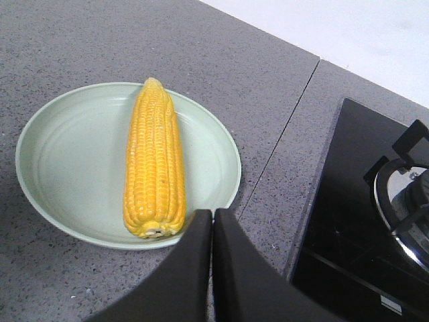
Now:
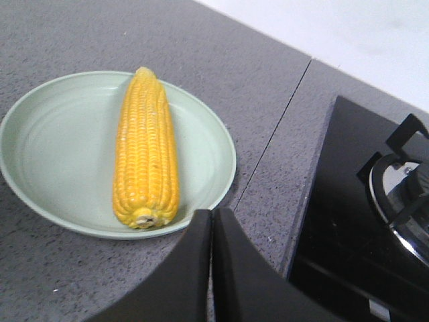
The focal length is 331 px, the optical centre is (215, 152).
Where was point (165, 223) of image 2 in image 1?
[173, 233]
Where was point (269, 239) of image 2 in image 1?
[273, 246]
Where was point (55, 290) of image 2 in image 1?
[72, 297]
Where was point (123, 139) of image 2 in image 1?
[132, 154]
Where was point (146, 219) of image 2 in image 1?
[155, 231]
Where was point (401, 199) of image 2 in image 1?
[405, 206]
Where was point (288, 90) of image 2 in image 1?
[295, 93]
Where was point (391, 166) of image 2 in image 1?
[396, 171]
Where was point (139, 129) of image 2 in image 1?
[147, 142]
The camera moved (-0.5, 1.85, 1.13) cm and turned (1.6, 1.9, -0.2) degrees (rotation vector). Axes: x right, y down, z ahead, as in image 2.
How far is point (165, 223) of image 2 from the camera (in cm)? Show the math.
Same point in image 1: (173, 233)
Lens distortion: small
Without the rotation = (173, 233) rotated by (-1.6, -1.9, 0.2) degrees = (161, 243)
Disparity in y = 243 - 223 = 20 px
Pixels from centre = 243 - 152 = 91 px
Depth = (focal length · move down - pixels from centre · move ahead) / disparity = (331 · 1.85 - 91 · 1.13) / 20 = (612.35 - 102.83) / 20 = 509.52 / 20 = 25.5 cm
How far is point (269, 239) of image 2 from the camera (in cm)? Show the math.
Same point in image 1: (273, 246)
Lens distortion: small
Without the rotation = (273, 246) rotated by (-1.6, -1.9, 0.2) degrees = (262, 256)
Disparity in y = 256 - 239 = 17 px
Pixels from centre = 256 - 152 = 104 px
Depth = (focal length · move down - pixels from centre · move ahead) / disparity = (331 · 1.85 - 104 · 1.13) / 17 = (612.35 - 117.52) / 17 = 494.83 / 17 = 29.1 cm
